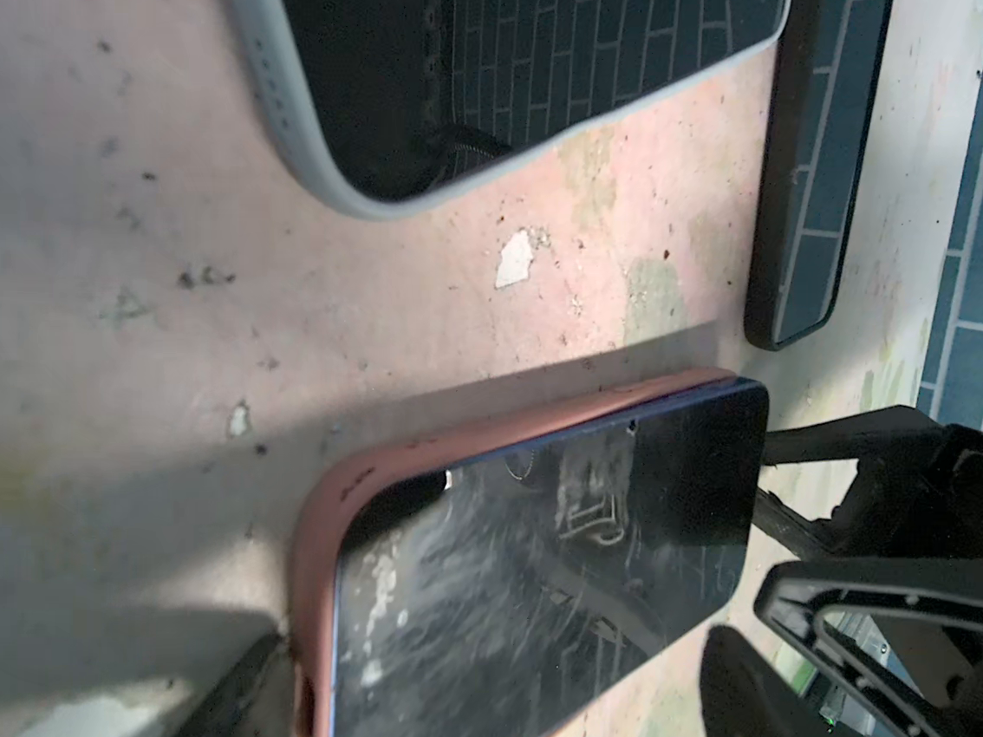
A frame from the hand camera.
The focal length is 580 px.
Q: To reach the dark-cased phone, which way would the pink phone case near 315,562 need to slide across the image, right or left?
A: Right
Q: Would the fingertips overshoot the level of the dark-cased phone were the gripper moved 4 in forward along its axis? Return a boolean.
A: False
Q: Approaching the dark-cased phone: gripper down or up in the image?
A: Up
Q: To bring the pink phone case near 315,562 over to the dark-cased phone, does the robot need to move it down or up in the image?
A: Up
